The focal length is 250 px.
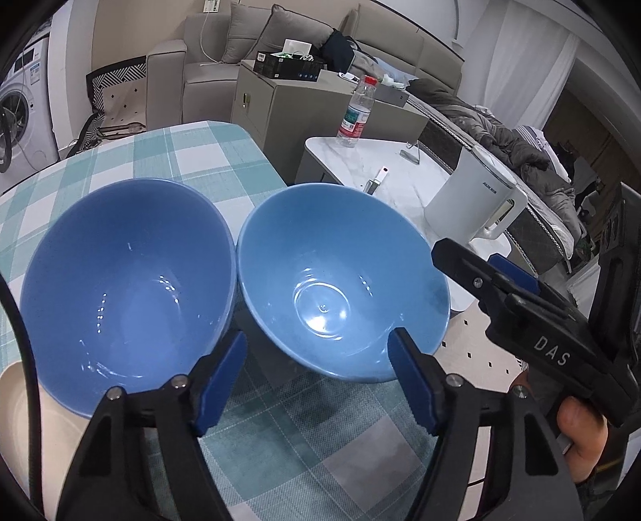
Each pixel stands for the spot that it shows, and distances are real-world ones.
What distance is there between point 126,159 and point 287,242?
0.33 m

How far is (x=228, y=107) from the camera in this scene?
983 millimetres

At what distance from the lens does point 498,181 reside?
1.271 feet

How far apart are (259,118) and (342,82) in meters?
0.38

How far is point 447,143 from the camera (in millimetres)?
1157

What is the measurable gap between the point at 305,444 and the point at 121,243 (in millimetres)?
230

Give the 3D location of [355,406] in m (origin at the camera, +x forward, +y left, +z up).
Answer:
(0.193, -0.032, -0.125)

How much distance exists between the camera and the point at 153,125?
0.85m

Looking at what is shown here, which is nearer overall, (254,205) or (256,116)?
(254,205)

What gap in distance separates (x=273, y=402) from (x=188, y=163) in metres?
0.34

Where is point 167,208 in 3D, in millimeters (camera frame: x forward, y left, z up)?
(163, 120, 46)

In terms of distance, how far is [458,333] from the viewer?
860 millimetres

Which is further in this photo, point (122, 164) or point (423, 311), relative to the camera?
point (122, 164)

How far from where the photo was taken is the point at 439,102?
127.5 centimetres

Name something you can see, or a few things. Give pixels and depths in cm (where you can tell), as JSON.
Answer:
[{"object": "checked tablecloth", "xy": [167, 160], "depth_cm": 30.1}, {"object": "cream plate", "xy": [24, 421]}]

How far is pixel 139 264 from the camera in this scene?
0.18 m

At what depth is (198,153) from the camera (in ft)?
1.07

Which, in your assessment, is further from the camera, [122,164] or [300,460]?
[122,164]
